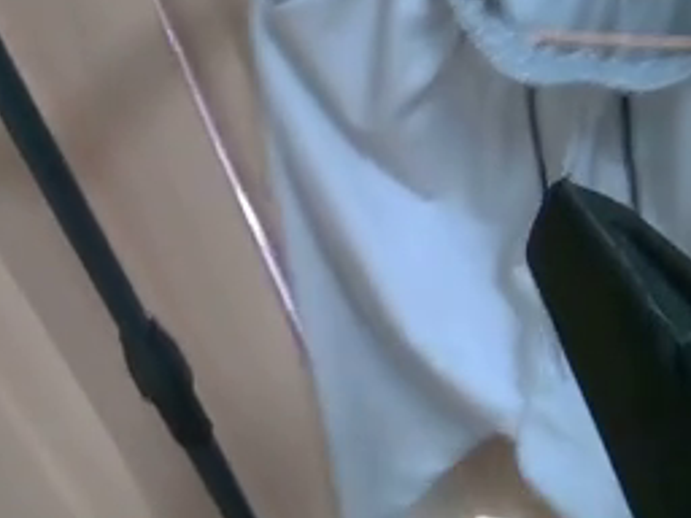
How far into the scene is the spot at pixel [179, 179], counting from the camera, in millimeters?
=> 716 mm.
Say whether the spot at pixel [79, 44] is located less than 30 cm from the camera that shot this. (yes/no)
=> No
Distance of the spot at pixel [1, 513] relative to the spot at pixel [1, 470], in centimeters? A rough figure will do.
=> I'd say 6 cm.
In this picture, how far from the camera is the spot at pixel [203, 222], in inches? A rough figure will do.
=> The camera is 29 in from the spot at pixel [203, 222].
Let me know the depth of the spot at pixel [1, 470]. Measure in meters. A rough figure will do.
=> Estimated at 0.77 m.
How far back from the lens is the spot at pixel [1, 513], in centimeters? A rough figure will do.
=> The camera is 80 cm from the spot at pixel [1, 513].
